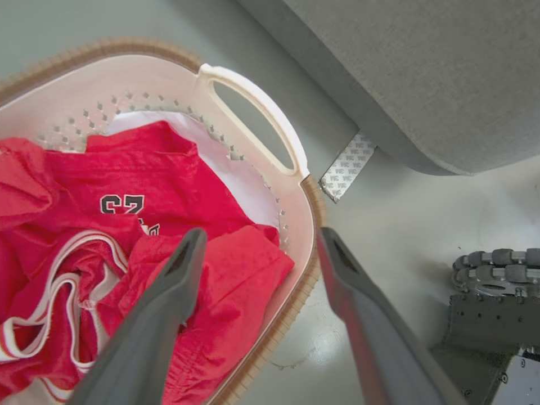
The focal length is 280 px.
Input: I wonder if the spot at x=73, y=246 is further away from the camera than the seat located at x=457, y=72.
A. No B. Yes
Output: A.
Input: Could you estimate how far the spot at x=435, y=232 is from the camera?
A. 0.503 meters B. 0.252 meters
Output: A.
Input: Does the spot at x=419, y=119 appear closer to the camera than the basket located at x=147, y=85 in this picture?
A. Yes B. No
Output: B.
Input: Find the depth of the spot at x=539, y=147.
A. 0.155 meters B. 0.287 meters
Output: B.
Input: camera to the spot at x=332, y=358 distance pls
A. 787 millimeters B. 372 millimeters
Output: B.
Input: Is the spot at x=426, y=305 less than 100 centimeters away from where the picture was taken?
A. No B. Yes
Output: B.
